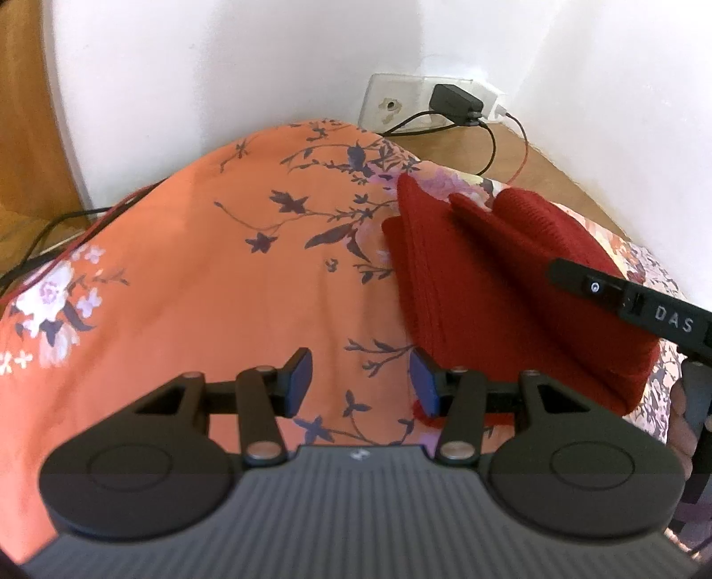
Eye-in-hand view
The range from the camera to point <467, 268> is 25 centimeters.
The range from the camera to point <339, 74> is 32 centimeters.
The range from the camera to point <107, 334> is 18 centimeters.
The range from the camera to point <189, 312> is 21 centimeters.
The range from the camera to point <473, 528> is 4 centimeters.
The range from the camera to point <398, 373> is 22 centimeters.
